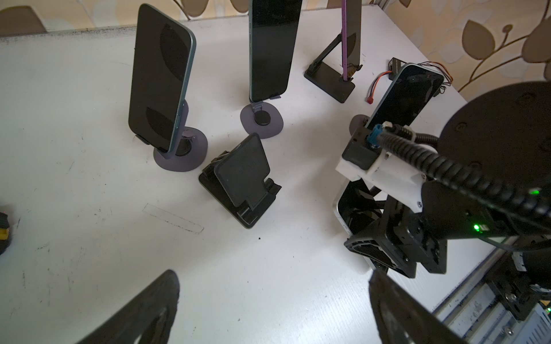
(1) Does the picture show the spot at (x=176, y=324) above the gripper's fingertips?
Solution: no
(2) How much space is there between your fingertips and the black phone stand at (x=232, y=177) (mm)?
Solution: 144 millimetres
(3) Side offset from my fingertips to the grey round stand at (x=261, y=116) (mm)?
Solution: 23 millimetres to the left
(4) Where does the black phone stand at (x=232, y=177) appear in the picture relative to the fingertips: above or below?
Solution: above
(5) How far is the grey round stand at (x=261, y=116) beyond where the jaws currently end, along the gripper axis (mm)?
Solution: 323 millimetres
